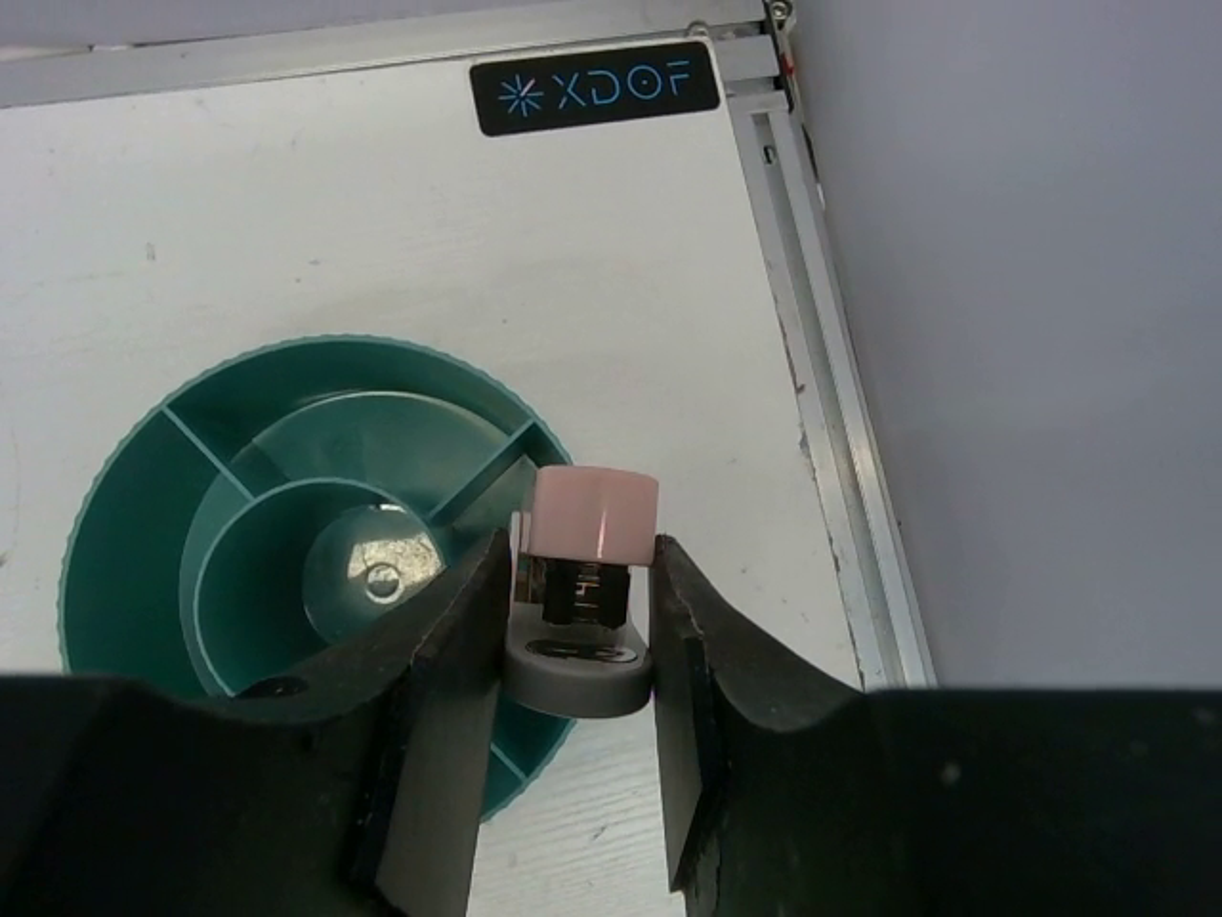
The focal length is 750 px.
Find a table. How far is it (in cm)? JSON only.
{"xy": [289, 251], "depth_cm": 31.0}
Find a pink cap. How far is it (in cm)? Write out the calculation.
Position in the image: (594, 512)
Edge pixels: (527, 507), (656, 522)
Apparent size = √((656 − 527)² + (522 − 507)²) = 130 px
Real size ≈ 2.4 cm
Depth = focal length × real size ÷ apparent size = 750 × 2.4 ÷ 130 = 13.8 cm
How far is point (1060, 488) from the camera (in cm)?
27.7
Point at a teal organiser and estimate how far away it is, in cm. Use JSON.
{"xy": [134, 554], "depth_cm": 22.6}
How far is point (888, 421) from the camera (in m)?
0.37
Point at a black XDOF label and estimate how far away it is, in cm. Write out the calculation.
Position in the image: (594, 90)
Edge pixels: (474, 101), (713, 74)
Apparent size = √((713 − 474)² + (101 − 74)²) = 241 px
Real size ≈ 11.1 cm
Depth = focal length × real size ÷ apparent size = 750 × 11.1 ÷ 241 = 34.5 cm
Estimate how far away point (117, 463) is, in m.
0.21
